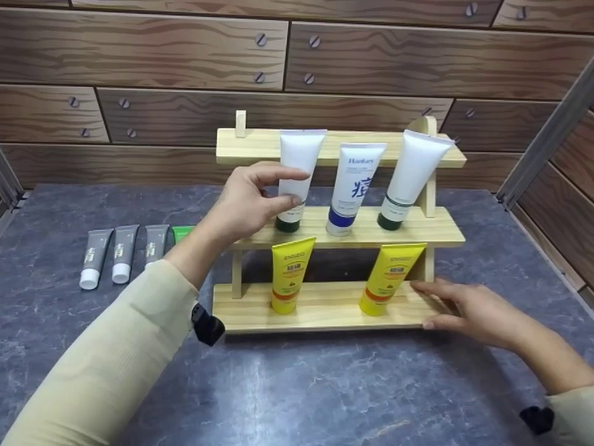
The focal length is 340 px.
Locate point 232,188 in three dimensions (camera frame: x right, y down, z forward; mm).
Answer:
(-79, -43, 406)

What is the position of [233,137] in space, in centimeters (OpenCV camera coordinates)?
(-10.1, -13.5, 52.0)

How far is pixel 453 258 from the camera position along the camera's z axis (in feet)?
2.365

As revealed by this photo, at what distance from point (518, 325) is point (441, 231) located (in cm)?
16.5

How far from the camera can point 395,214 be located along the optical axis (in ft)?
1.733

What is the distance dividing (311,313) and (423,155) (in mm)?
279

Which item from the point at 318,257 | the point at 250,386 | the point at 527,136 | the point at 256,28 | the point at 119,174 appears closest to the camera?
the point at 250,386

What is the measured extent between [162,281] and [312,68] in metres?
0.480

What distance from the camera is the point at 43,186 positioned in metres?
0.716

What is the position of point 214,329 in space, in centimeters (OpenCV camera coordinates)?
(-9.9, 12.7, 39.4)

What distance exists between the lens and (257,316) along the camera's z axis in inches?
20.22

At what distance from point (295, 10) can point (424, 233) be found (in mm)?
420

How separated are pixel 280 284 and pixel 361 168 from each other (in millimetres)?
190

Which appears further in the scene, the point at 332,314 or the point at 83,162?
the point at 83,162

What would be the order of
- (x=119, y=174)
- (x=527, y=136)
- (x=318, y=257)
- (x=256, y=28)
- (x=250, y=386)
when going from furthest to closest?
1. (x=527, y=136)
2. (x=119, y=174)
3. (x=318, y=257)
4. (x=256, y=28)
5. (x=250, y=386)

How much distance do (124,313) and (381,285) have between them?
336 millimetres

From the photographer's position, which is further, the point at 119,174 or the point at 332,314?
the point at 119,174

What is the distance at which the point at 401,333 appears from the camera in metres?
0.579

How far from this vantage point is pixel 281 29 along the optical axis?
0.568 m

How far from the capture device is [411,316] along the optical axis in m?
0.554

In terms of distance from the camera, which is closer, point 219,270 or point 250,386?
point 250,386

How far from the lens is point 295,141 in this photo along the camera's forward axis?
0.426 m

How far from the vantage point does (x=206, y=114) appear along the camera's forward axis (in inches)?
25.84
